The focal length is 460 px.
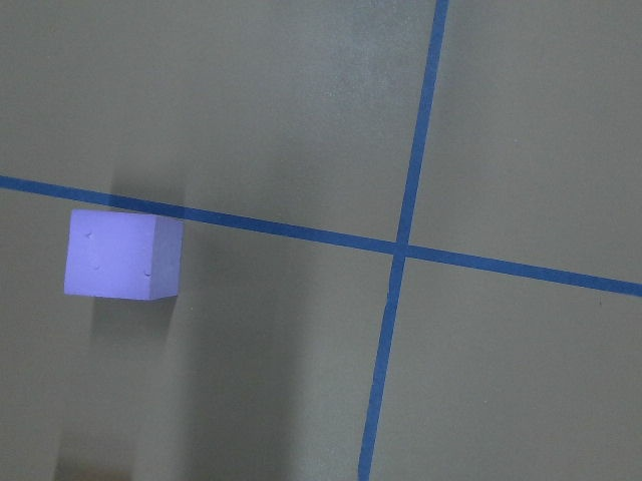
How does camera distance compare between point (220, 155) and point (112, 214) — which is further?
point (220, 155)

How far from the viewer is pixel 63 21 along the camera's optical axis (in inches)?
15.52

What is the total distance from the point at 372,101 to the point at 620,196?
21.7 centimetres

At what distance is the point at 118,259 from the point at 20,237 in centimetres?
12.7

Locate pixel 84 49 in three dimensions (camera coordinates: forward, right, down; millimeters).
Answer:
(393, -201, -161)

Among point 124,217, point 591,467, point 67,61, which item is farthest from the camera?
point 67,61

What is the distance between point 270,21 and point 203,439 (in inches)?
13.81

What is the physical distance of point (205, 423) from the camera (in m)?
0.375

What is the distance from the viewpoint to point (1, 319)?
38.3 cm

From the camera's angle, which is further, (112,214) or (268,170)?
(268,170)

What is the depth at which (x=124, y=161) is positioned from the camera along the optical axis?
38.7 cm

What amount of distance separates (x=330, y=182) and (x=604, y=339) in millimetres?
255

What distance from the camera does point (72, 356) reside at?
38.0cm

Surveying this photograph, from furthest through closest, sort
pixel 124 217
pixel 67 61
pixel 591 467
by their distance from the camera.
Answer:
pixel 67 61 > pixel 591 467 > pixel 124 217

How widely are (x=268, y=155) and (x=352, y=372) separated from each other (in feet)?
0.626

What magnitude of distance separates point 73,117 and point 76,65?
0.045m

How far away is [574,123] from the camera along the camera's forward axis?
381 millimetres

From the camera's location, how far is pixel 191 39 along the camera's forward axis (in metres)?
0.391

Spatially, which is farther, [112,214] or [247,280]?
[247,280]

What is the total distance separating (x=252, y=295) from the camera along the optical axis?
380 millimetres

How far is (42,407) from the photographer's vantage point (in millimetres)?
378

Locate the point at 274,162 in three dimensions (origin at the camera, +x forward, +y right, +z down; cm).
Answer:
(38.5, -3.9, -6.3)

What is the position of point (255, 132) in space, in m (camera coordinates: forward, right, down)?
(0.386, -0.055, -0.089)
